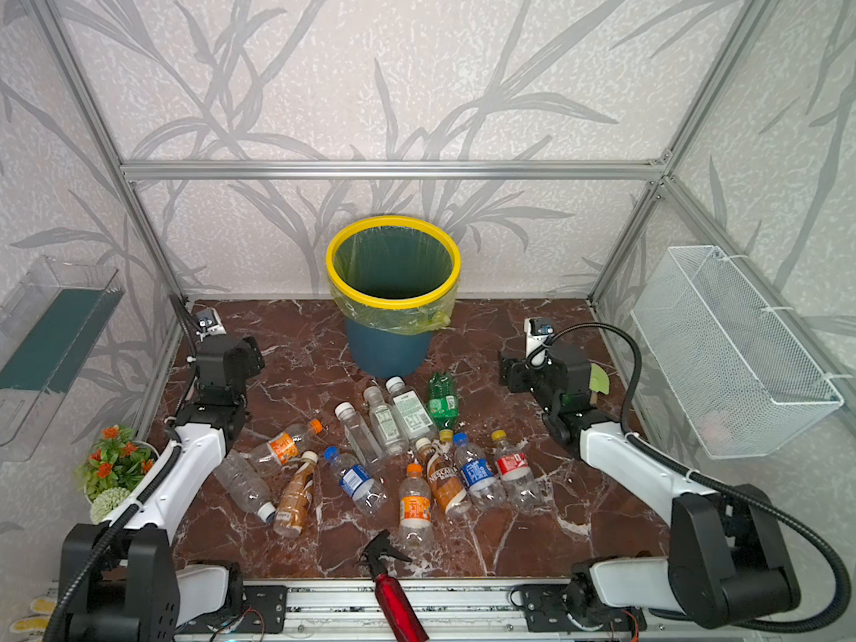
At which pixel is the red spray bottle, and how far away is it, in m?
(394, 605), 0.729 m
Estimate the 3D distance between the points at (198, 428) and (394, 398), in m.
0.49
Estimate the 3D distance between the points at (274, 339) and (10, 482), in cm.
59.8
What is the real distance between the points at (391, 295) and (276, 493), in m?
0.46
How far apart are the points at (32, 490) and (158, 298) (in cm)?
58.0
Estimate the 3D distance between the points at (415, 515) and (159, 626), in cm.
47.8
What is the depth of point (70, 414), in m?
0.84
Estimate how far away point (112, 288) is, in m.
0.77
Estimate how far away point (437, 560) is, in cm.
80.6
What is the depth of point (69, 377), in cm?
67.2
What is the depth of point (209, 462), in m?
0.57
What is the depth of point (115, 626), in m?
0.41
